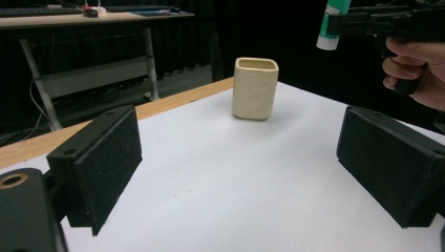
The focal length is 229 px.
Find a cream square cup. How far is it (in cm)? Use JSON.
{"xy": [255, 88], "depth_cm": 42.9}
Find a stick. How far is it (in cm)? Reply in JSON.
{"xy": [328, 42], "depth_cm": 28.5}
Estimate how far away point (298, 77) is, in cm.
101.4
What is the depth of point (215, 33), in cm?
153.6
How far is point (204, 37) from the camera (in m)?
2.68
